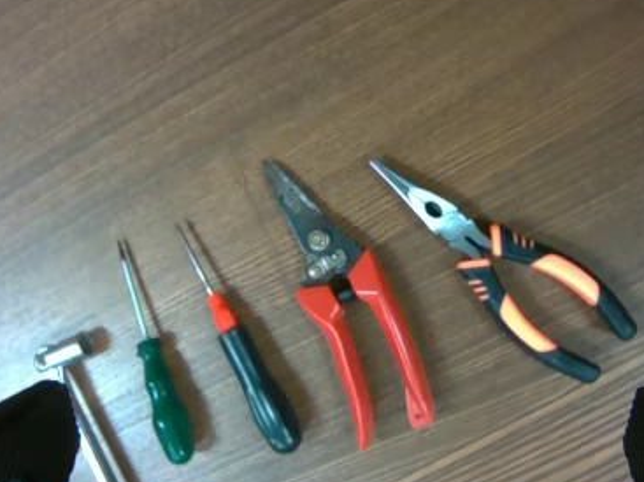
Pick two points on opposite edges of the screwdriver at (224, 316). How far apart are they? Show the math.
True size ≈ 14.9 cm
Edge pixels: (178, 224), (292, 452)
Apparent size = sqrt((292 - 178)^2 + (452 - 224)^2) = 255 px
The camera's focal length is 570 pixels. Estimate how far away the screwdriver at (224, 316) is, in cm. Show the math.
Depth = focal length * true size / apparent size = 570 * 14.9 / 255 = 33.3 cm
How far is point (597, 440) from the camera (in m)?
0.30
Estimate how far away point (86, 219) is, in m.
0.36
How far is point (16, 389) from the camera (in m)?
0.36
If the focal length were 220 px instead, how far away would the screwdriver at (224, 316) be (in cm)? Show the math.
Depth = focal length * true size / apparent size = 220 * 14.9 / 255 = 12.9 cm
